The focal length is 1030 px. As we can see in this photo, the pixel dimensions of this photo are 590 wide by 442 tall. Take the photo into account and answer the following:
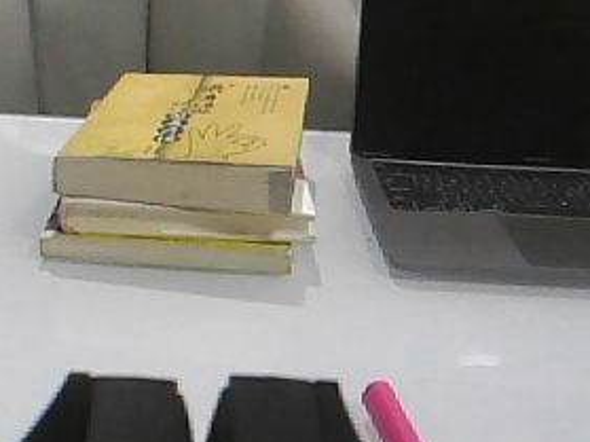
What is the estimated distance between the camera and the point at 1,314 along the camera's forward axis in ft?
1.800

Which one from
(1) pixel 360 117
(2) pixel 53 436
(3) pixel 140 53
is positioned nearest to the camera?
(2) pixel 53 436

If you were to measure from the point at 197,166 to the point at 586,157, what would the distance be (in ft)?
1.222

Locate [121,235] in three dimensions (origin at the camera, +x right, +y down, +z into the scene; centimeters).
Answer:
(-10.4, 0.9, 61.8)

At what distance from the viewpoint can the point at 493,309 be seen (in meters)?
0.610

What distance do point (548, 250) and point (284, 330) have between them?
0.203m

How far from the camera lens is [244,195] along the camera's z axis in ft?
2.008

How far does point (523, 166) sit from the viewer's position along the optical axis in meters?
0.832

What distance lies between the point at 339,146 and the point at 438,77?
10.4 cm

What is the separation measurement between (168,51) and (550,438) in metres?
0.771

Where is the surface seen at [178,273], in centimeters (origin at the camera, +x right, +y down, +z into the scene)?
(-7.0, 3.2, 61.8)

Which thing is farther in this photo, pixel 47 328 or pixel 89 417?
pixel 47 328

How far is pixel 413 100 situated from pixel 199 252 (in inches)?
10.88

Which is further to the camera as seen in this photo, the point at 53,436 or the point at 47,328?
the point at 47,328

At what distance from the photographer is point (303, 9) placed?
112.7 centimetres

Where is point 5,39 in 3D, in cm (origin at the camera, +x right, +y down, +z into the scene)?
(-30.2, -19.0, 106.0)

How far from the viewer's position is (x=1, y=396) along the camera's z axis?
0.475m

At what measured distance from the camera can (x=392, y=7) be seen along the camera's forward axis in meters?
0.806

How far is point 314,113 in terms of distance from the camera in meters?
1.125

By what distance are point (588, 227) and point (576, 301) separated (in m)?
0.105

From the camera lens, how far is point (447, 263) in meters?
0.643

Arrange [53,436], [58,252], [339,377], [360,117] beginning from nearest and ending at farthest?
[53,436]
[339,377]
[58,252]
[360,117]
